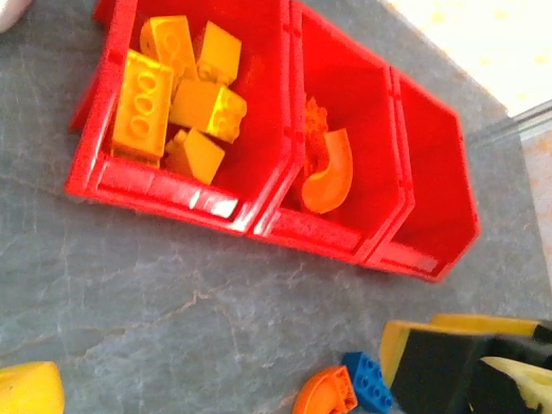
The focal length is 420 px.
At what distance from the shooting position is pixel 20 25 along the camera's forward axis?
261 mm

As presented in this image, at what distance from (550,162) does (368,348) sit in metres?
0.669

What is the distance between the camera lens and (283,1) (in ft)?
1.025

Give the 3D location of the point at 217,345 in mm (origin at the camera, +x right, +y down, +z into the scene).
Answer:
(-40, 96, 281)

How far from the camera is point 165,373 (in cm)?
25.3

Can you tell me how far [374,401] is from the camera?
333 mm

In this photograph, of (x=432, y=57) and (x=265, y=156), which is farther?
(x=432, y=57)

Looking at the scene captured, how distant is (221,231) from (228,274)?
4.0cm

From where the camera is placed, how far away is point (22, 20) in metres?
0.263

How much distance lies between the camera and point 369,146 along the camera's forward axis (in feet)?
1.225

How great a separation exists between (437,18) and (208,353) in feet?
2.047

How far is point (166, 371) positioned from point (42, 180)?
138mm

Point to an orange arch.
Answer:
(326, 174)

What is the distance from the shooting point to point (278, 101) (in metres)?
0.282

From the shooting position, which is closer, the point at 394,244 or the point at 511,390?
the point at 511,390

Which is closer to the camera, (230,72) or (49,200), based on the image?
(49,200)

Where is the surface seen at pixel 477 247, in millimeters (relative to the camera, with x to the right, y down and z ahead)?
(274, 55, 575)

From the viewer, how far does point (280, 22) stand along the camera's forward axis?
0.306 m
